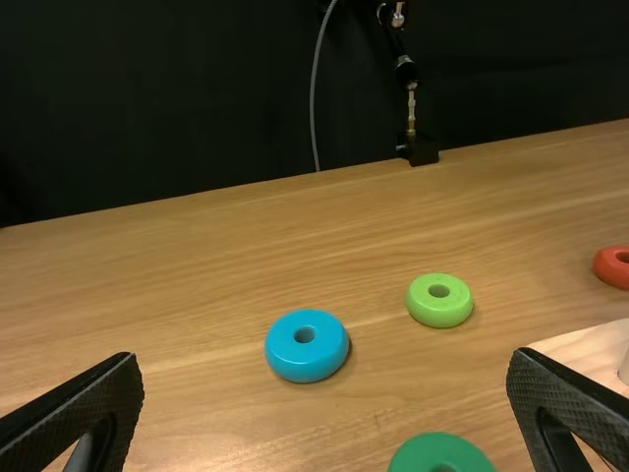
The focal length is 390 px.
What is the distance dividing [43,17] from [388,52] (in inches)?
20.17

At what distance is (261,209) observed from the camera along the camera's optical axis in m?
0.520

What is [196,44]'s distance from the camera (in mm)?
583

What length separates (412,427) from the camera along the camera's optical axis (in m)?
0.234

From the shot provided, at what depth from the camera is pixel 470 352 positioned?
0.914 ft

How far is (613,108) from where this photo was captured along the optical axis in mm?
762

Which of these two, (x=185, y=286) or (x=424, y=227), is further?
(x=424, y=227)

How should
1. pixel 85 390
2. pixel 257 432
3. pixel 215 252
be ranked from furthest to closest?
1. pixel 215 252
2. pixel 257 432
3. pixel 85 390

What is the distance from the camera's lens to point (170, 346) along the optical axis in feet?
1.042

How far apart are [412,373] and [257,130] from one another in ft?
1.673

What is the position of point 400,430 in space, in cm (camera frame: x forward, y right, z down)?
(23.3, 5.1, 12.0)

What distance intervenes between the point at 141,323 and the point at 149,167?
1.281 feet

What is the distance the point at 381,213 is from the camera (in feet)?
1.557

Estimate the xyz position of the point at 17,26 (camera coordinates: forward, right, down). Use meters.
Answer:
(0.535, -0.421, -0.291)

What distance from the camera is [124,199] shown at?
67.8 centimetres

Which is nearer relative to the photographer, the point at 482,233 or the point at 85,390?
the point at 85,390

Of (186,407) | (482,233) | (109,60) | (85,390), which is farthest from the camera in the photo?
(109,60)

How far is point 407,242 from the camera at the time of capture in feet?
1.356

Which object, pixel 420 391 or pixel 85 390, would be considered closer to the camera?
pixel 85 390

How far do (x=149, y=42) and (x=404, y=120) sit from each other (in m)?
0.434

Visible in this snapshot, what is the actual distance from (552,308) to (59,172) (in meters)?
0.722

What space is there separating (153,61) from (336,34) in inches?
11.32

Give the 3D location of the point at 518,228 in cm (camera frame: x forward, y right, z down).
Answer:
(41.2, 21.6, -0.6)
